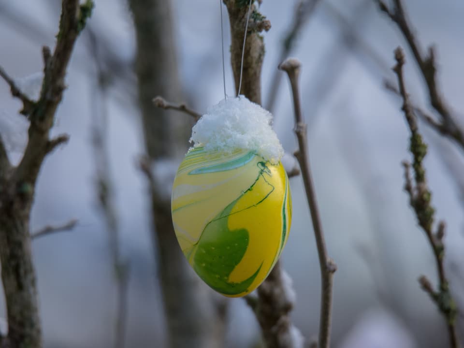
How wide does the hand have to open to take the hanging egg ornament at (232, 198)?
Approx. 39 millimetres.
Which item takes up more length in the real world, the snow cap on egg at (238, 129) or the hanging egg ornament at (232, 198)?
The hanging egg ornament.
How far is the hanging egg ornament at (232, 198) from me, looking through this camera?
Approx. 237 millimetres.
